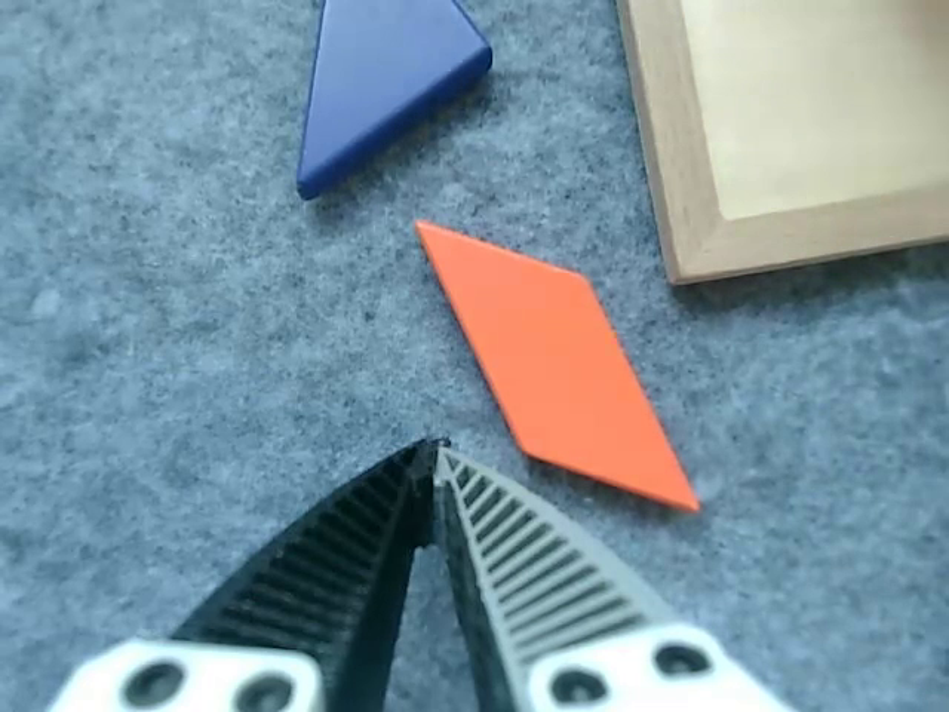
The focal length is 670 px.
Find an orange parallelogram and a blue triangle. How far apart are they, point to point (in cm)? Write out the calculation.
Orange parallelogram: pixel (564, 364), depth ≈ 12.2 cm
Blue triangle: pixel (387, 76), depth ≈ 12.7 cm
Difference across the image ≈ 6.3 cm
Depth difference = 12.7 - 12.2 = 0.5 cm
Total distance = √(difference across the image² + depth difference²) = √(6.3² + 0.5²) = 6.3 cm
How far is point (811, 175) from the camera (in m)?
0.129
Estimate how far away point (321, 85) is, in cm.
12.8
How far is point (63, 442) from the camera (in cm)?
13.5
